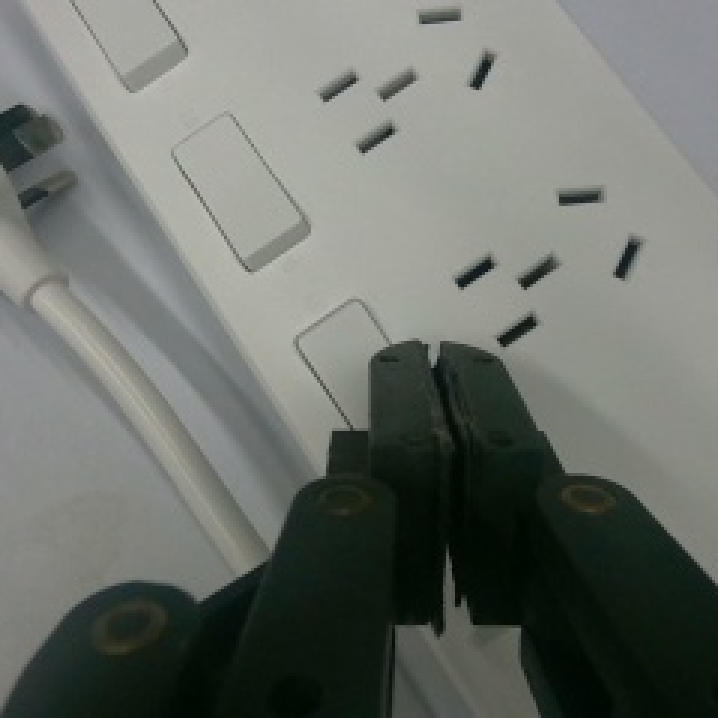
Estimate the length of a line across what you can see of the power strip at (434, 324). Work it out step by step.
Physical size ≈ 8.4 cm
Edges: (296, 437), (666, 137)
Size in the image = √((666 − 296)² + (437 − 137)²) = 476 px
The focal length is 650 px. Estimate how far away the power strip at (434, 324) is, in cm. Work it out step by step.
Distance from the camera = focal length × physical size / size in the image = 650 × 8.4 / 476 = 11.5 cm
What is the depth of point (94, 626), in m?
0.055
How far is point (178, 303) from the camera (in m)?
0.144
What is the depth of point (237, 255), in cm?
11.9
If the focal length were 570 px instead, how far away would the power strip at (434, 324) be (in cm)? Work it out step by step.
Distance from the camera = focal length × physical size / size in the image = 570 × 8.4 / 476 = 10.1 cm
